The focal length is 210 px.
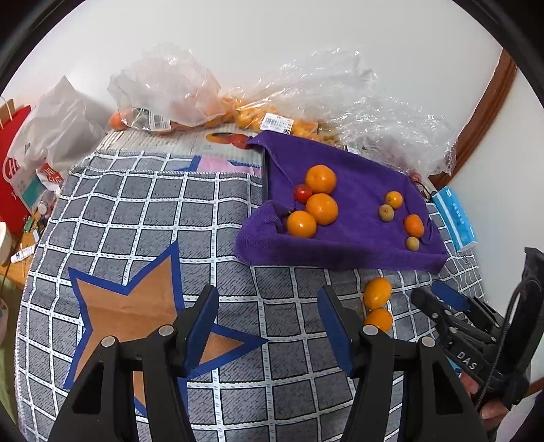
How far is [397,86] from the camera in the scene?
34.2cm

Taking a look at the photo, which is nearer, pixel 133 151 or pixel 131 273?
pixel 131 273

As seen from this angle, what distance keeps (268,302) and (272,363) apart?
2.35 inches

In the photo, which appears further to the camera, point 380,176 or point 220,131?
point 380,176

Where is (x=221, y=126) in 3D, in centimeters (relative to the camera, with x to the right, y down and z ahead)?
(-8.8, -20.3, 34.4)

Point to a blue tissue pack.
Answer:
[456, 221]

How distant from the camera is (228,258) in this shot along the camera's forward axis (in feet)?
0.641

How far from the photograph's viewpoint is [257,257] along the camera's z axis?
0.200 m

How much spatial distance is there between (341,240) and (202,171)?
20.4 cm

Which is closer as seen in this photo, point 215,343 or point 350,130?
point 215,343

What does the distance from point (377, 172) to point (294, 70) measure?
24.8 cm

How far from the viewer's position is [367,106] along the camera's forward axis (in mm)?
324

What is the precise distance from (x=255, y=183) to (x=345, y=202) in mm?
138

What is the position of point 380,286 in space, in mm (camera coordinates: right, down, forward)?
(124, 55, 206)

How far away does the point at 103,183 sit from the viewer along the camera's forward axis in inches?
8.01

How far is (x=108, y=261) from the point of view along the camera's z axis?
0.531 ft

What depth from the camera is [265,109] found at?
340 millimetres

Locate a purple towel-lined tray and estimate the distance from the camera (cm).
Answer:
(357, 251), 21.4 cm

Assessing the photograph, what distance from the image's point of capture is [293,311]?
0.191 metres
